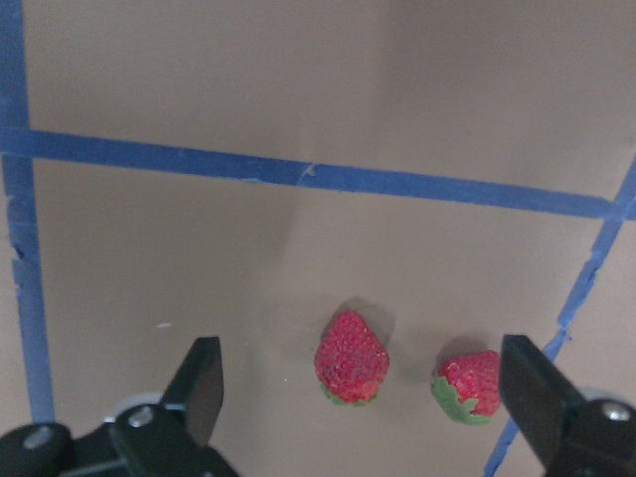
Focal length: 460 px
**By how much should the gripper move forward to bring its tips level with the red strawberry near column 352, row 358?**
Looks like 2.6 cm.

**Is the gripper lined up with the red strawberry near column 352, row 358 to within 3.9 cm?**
yes

